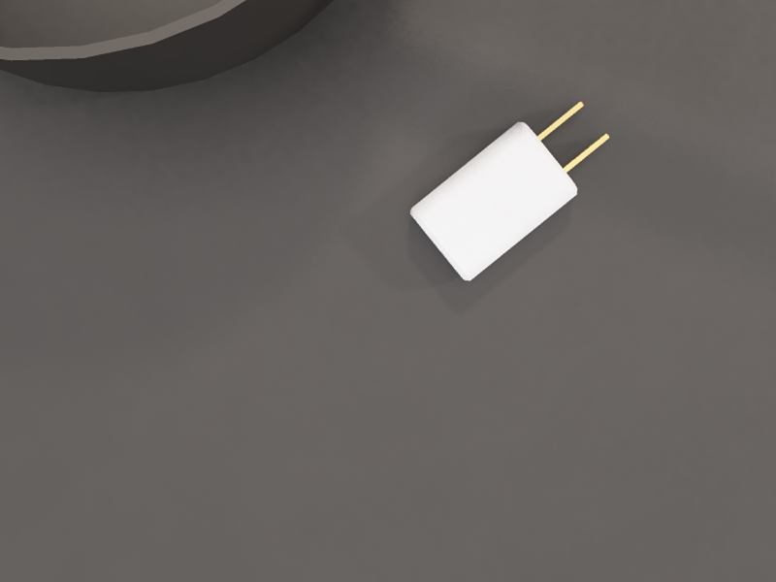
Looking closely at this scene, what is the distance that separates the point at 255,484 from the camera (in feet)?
1.660

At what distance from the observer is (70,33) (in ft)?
1.632

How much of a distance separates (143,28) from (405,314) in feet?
0.400

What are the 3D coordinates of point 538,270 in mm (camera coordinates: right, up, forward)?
(48, 7, 504)

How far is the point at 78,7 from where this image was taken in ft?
1.631

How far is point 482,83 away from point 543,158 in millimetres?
35

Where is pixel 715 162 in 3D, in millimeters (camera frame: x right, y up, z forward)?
(104, 41, 503)

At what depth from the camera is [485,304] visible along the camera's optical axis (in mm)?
504

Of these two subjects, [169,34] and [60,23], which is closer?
[169,34]

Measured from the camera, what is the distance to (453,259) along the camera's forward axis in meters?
0.485

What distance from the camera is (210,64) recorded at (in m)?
0.470

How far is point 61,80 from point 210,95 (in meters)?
0.058

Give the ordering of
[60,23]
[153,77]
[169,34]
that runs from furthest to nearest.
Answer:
[60,23] > [153,77] > [169,34]

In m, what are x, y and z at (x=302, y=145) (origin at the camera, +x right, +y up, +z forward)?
(-0.027, 0.046, 0.502)

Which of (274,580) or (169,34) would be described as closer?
(169,34)

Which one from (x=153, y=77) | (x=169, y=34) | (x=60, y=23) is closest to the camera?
(x=169, y=34)

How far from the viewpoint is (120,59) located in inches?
15.97

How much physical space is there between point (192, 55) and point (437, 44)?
96 millimetres

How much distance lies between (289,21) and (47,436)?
0.153 meters

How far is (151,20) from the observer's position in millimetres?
497

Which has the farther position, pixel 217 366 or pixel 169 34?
pixel 217 366

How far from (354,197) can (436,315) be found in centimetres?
4.6

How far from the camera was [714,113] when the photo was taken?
1.647 ft
